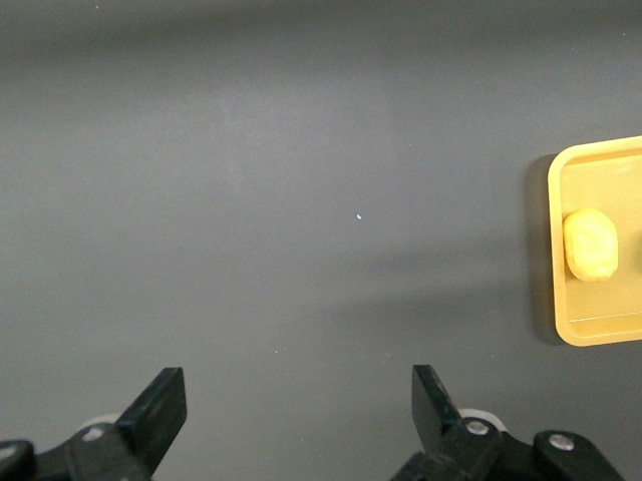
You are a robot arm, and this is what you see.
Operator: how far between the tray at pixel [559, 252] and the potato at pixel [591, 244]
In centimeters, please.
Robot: 3.7 centimeters
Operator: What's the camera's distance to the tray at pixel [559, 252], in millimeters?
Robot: 493 millimeters
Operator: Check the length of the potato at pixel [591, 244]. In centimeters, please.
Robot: 8.9 centimeters
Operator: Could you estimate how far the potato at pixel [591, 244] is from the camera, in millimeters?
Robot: 464 millimeters
